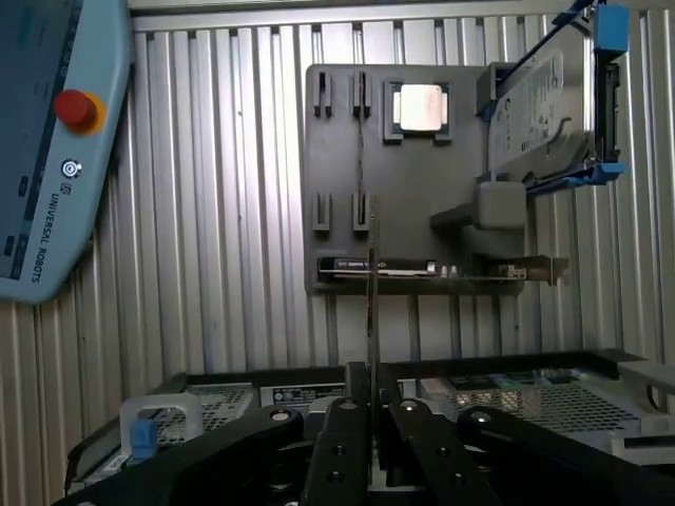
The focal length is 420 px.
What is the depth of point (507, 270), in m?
0.322
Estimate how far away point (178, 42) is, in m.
0.394
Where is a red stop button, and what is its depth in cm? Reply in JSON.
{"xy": [74, 108], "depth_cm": 33.9}
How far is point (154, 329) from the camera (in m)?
0.393
